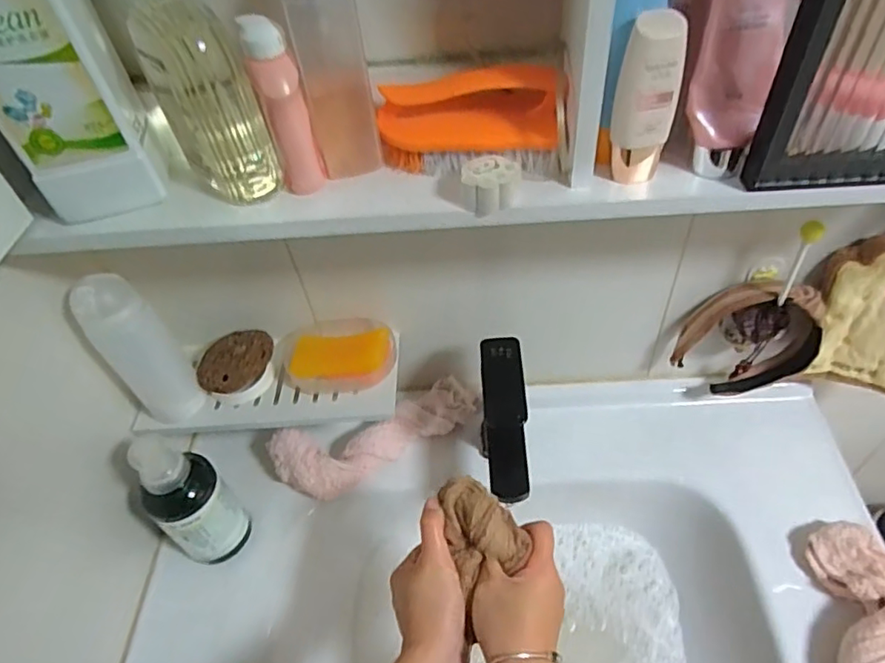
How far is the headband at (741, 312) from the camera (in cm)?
65.6
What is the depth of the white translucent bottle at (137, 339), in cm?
56.4
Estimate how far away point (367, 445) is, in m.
0.672
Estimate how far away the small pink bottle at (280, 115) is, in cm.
40.2
